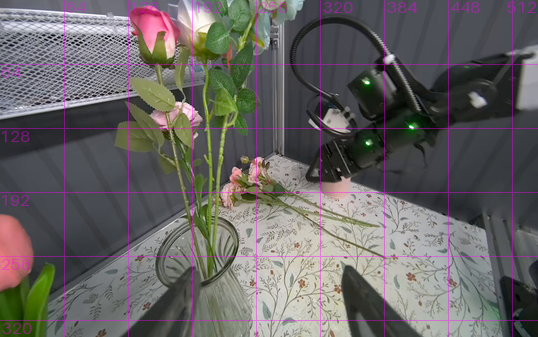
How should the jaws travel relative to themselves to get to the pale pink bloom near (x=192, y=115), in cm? 10.8 to the left, then 3.1 up, then 20.8 forward
